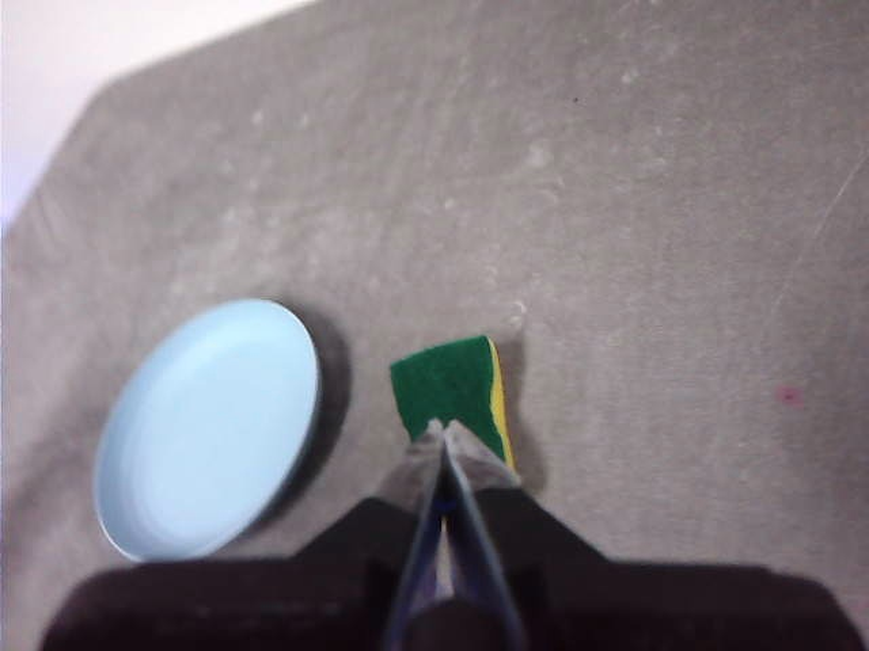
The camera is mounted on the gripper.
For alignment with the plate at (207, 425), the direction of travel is left.
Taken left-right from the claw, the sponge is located 0.005m to the right.
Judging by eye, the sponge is 0.360m from the camera.
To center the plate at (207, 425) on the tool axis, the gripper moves 0.182m to the left and 0.171m down.
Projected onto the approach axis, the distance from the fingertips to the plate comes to 0.297m.
